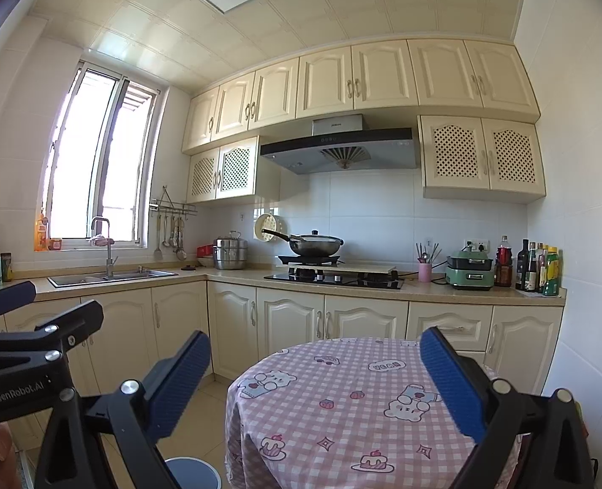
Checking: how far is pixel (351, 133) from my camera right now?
129.2 cm.
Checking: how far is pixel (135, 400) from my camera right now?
6.2 cm.
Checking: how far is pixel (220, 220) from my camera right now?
231.5 cm.
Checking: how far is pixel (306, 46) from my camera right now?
144.0 cm.
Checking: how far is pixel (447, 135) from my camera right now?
122.2 cm.
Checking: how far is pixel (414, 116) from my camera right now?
130.4 cm.
